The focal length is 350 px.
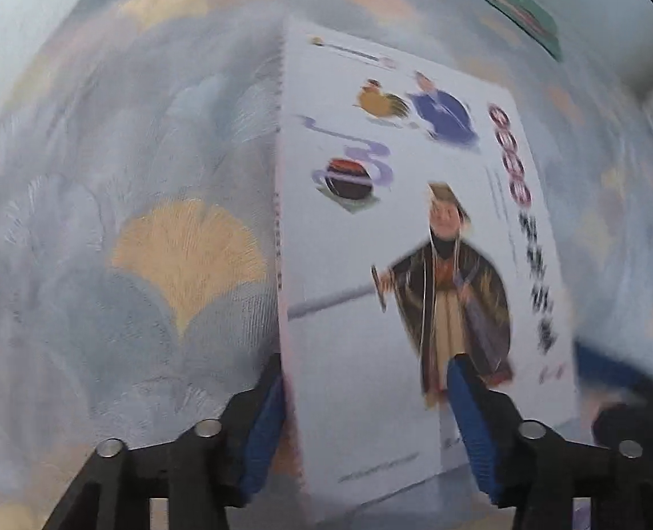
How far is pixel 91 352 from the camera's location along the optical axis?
10.4 centimetres

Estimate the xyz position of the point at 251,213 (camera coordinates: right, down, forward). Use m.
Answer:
(-0.030, -0.021, 0.137)

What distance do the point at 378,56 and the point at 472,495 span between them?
9.36 inches

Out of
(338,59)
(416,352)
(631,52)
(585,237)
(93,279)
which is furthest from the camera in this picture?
(631,52)

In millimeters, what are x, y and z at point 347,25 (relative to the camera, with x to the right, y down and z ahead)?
(9, -153, 187)

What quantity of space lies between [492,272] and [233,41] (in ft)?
0.594

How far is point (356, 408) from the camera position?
122 mm

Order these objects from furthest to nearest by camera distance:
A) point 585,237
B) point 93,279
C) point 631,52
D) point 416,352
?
1. point 631,52
2. point 585,237
3. point 416,352
4. point 93,279

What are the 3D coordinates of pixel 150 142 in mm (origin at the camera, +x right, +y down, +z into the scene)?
(-76, -52, 130)

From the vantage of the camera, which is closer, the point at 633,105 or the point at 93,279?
the point at 93,279

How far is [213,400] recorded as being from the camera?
0.375ft

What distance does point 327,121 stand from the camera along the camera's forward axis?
0.150 metres

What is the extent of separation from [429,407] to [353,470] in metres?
0.040

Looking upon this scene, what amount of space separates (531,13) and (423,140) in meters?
0.340

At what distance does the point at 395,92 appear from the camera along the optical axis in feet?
0.563

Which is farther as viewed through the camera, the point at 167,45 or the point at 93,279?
the point at 167,45

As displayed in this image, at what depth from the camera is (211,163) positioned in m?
0.137

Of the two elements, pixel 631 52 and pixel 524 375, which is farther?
pixel 631 52

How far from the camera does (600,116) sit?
27.3 centimetres

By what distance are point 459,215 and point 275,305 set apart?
0.317 feet

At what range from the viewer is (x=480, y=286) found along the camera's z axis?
15.4cm

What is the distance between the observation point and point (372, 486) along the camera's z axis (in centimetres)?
11.7

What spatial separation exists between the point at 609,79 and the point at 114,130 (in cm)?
59.5
